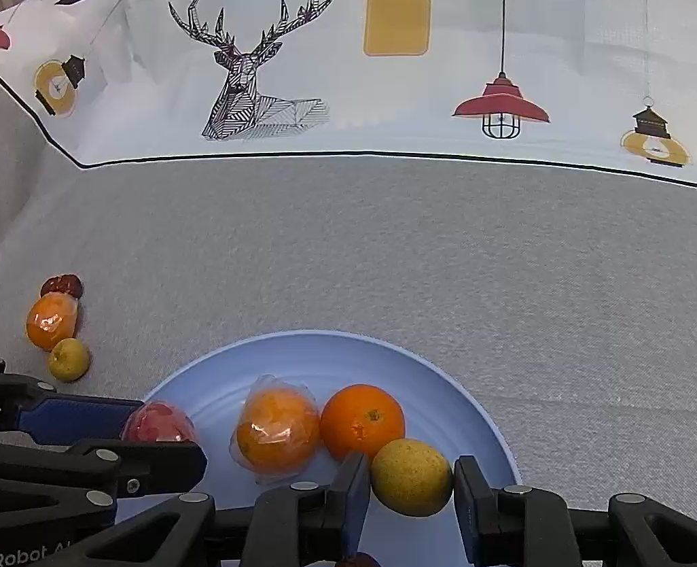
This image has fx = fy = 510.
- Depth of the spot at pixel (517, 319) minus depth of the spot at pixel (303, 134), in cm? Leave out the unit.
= -16.3
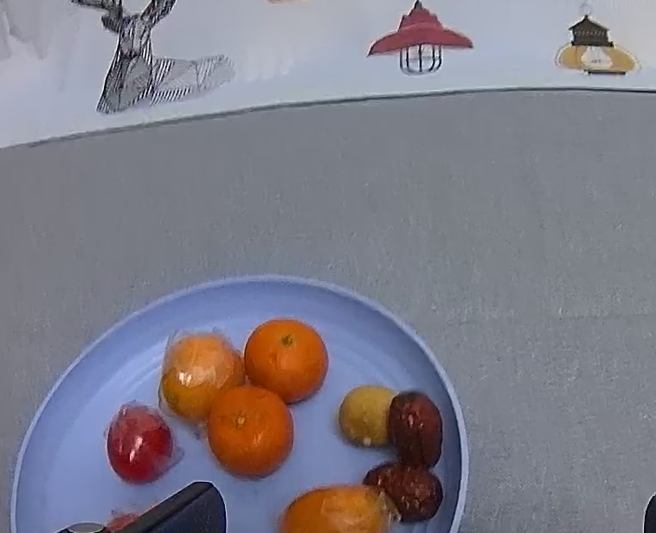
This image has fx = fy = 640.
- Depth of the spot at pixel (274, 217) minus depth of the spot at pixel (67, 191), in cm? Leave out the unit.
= -6.5
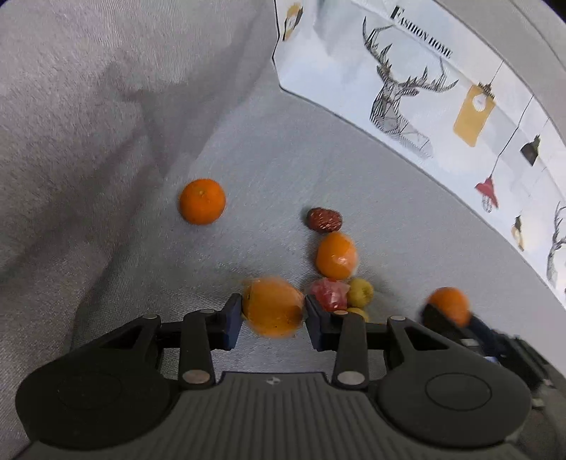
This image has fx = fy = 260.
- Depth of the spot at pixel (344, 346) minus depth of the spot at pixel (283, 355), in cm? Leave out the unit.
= -11.7
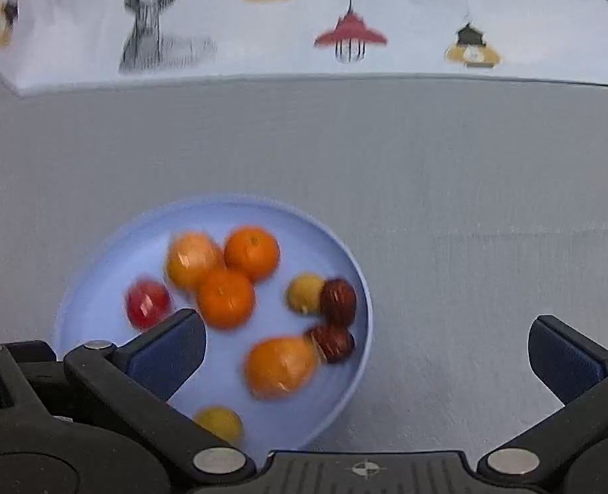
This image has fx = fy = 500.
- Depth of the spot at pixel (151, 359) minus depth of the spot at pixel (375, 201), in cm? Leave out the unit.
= -27.2
